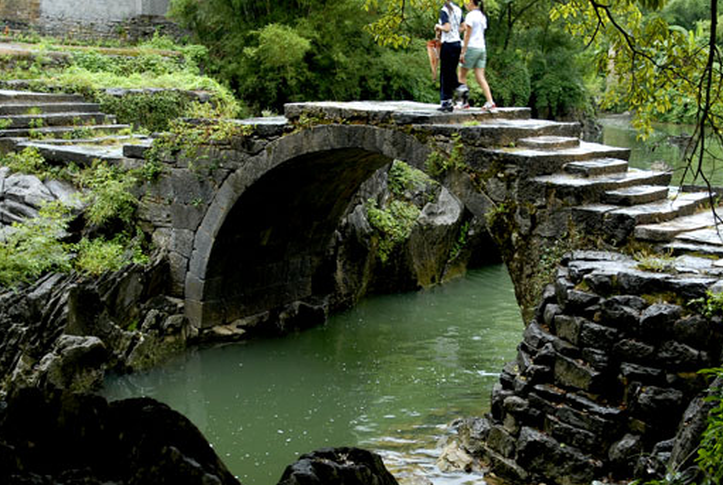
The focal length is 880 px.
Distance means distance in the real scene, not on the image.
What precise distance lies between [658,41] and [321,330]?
8462 mm

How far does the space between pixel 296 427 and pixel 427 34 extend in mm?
16027

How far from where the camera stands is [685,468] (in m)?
4.14

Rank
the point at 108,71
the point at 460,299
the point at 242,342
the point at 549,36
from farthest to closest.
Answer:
the point at 549,36
the point at 108,71
the point at 460,299
the point at 242,342

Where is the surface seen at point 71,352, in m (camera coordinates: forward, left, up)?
(9.46, 3.08, -1.17)

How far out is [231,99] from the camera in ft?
58.1

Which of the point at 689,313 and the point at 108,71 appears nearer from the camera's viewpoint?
the point at 689,313

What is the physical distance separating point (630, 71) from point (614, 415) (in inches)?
96.2

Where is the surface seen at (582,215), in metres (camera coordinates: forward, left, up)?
(7.79, -1.97, 0.24)

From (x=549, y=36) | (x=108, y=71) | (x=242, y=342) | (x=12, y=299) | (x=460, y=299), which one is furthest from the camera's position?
(x=549, y=36)

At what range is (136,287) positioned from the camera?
1104 centimetres

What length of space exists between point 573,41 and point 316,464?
1063 inches

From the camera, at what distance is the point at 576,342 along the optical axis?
21.6 feet

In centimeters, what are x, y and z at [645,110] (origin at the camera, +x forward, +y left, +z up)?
(541, -176, 82)

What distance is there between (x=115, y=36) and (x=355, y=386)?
17.2m

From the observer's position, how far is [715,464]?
3.50m

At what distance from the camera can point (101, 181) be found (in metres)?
11.5

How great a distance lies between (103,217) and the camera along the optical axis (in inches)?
438

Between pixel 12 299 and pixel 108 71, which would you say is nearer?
pixel 12 299

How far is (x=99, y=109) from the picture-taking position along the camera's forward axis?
15.0 meters

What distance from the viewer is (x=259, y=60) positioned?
20330mm

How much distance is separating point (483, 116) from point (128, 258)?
15.8ft

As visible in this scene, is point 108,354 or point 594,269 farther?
point 108,354
